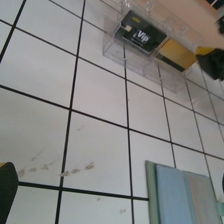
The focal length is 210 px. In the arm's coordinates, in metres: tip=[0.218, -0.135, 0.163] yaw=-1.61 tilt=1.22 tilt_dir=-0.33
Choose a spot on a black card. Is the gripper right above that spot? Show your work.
Black card: at (139, 35)
Going straight down, the gripper lands at: (13, 216)
Gap right in the picture ≈ 0.125 m
Gap up in the picture ≈ 0.302 m
Picture right, in the arm's axes = (cos(yaw), sin(yaw)) = (cos(-1.61), sin(-1.61)) = (-0.039, -0.999)
Picture up, in the arm's axes = (-sin(yaw), cos(yaw)) = (0.999, -0.039)
Move = gap right × picture right + gap up × picture up = 0.125 × (-0.039, -0.999) + 0.302 × (0.999, -0.039) = (0.297, -0.137) m
Target = tip + move = (0.218, -0.135) + (0.297, -0.137) = (0.515, -0.272) m
Distance to move = √(0.297² + (-0.137)²) = 0.327 m
Lined up (within 0.02 m)? 0.327 ≥ 0.02, so no
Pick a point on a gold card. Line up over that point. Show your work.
Gold card: at (177, 54)
Going straight down, the gripper lands at: (13, 216)
Gap right in the picture ≈ 0.218 m
Gap up in the picture ≈ 0.304 m
Picture right, in the arm's axes = (cos(yaw), sin(yaw)) = (cos(-1.61), sin(-1.61)) = (-0.039, -0.999)
Picture up, in the arm's axes = (-sin(yaw), cos(yaw)) = (0.999, -0.039)
Move = gap right × picture right + gap up × picture up = 0.218 × (-0.039, -0.999) + 0.304 × (0.999, -0.039) = (0.295, -0.230) m
Target = tip + move = (0.218, -0.135) + (0.295, -0.230) = (0.513, -0.365) m
Distance to move = √(0.295² + (-0.230)²) = 0.374 m
Already lined up (within 0.02 m)? 0.374 ≥ 0.02, so no
